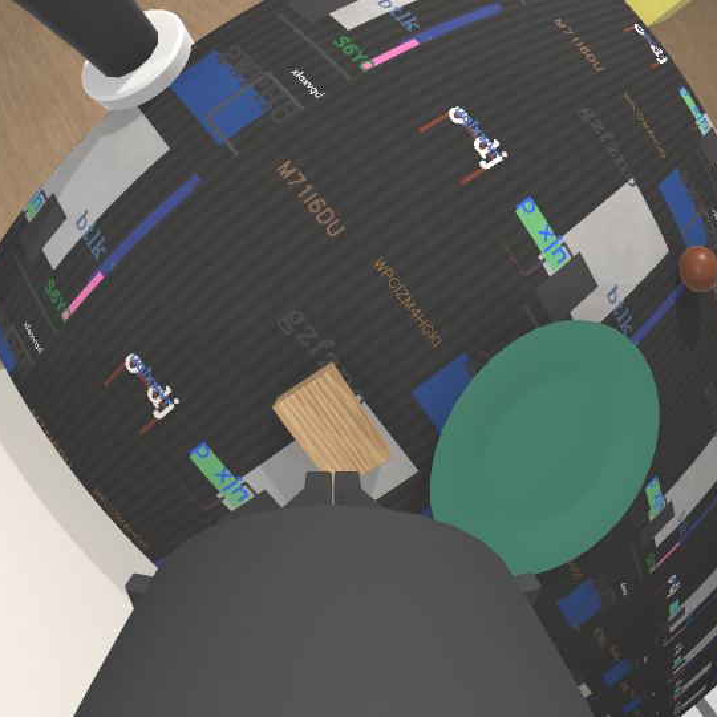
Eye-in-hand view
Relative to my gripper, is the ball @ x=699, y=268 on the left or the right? right
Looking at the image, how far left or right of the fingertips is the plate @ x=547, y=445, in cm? 15.9 cm to the right
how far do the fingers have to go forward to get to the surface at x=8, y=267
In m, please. about 0.111 m
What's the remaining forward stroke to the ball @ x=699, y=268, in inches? about 2.9 in
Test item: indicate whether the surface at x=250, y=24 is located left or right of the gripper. left
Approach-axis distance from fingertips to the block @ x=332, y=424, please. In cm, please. about 8.2 cm
